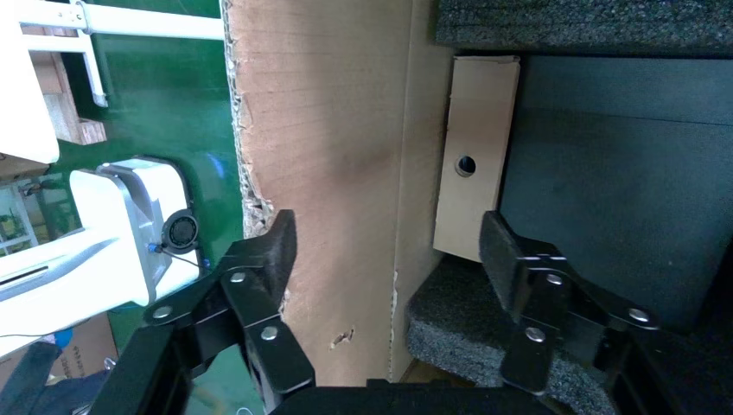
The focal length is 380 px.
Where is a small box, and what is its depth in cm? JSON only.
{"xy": [477, 147], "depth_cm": 31.6}
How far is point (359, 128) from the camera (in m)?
0.216
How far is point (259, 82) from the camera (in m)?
0.147
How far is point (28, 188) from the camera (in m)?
2.643
